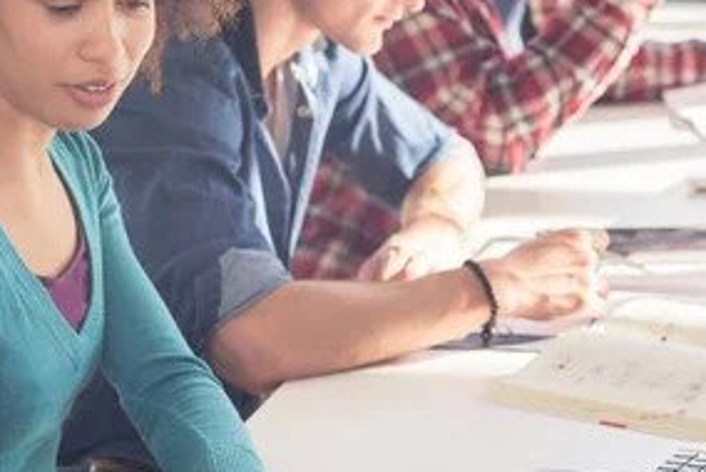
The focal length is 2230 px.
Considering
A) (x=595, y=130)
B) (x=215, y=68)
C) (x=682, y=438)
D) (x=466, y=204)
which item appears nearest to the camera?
(x=682, y=438)

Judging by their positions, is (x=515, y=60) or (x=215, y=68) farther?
(x=515, y=60)

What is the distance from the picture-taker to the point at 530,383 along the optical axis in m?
2.04

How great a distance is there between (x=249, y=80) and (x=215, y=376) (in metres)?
0.44

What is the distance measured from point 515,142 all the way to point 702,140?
0.37 m

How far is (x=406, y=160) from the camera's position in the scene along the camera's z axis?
9.39 ft

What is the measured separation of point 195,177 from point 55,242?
377 mm

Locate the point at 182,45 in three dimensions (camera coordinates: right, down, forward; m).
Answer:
(-0.17, -0.19, 2.25)

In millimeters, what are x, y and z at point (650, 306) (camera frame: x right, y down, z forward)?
(301, 72, 2261)

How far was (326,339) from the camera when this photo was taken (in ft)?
6.87

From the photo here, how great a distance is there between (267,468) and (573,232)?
2.06 feet

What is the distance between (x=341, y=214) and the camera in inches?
115

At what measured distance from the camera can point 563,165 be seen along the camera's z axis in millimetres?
3204

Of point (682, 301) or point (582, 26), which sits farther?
point (582, 26)

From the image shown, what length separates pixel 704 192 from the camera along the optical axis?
9.83 ft

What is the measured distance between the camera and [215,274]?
2125mm

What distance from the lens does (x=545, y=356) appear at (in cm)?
212

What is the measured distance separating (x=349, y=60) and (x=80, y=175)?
0.90 meters

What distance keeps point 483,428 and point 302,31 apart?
0.64 m

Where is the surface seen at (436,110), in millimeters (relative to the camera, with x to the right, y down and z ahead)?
(118, -177, 3145)

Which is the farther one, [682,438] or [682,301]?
[682,301]

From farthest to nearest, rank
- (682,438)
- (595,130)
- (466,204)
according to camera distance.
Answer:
(595,130), (466,204), (682,438)

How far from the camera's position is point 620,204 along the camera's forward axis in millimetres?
2911
